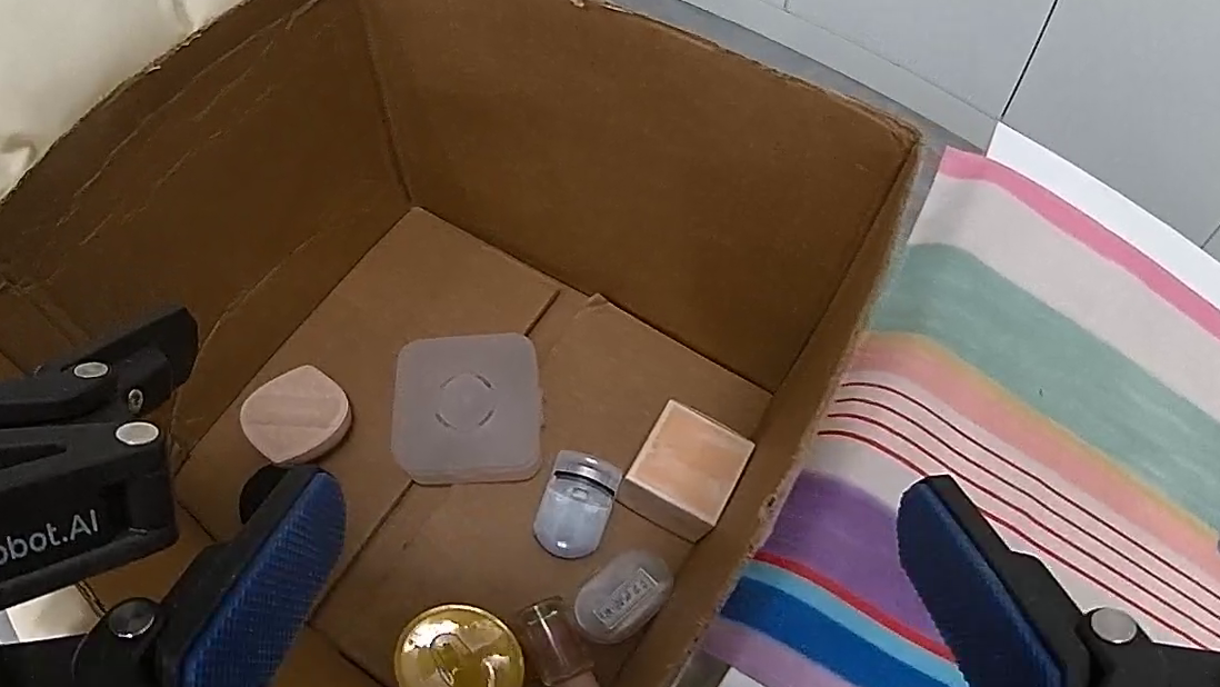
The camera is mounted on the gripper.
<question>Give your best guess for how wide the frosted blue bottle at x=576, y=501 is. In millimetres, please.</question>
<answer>37 mm</answer>
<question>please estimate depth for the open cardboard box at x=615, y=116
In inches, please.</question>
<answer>12.1 in</answer>
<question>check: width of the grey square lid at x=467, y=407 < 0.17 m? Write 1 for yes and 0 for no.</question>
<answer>1</answer>
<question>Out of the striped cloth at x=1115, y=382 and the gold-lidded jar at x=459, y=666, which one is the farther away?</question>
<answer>the striped cloth</answer>
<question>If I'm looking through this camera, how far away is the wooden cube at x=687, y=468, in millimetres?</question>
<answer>331 mm</answer>
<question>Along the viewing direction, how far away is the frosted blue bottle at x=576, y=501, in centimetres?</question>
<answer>34.8 cm</answer>
